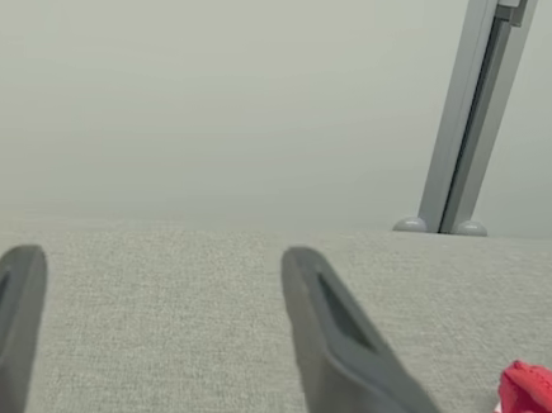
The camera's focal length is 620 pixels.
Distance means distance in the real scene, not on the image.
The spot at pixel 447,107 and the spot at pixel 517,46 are 3.6 inches apart.
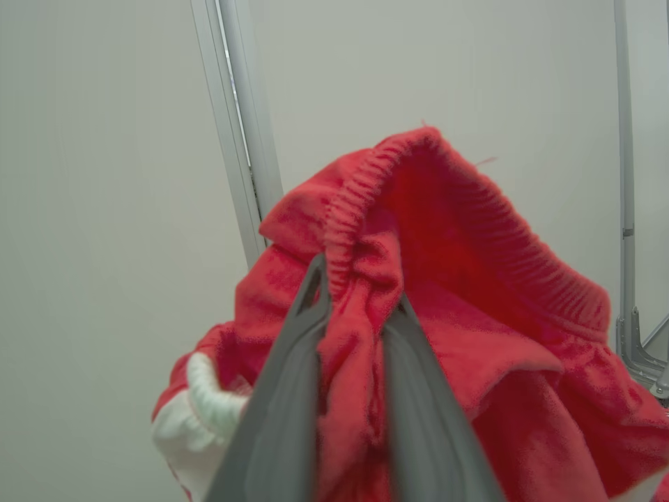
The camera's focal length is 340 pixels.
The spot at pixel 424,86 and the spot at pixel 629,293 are 34.4 inches apart.
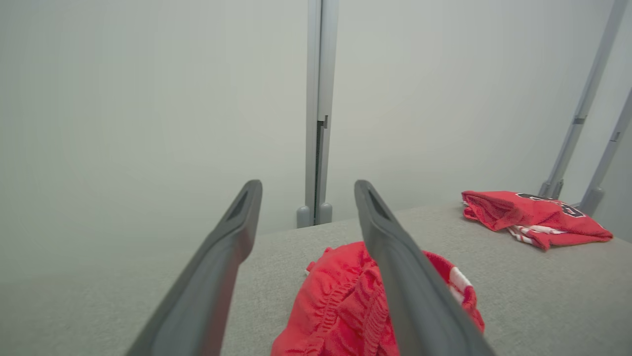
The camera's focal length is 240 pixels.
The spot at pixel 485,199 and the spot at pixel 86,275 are 25.4 inches apart.
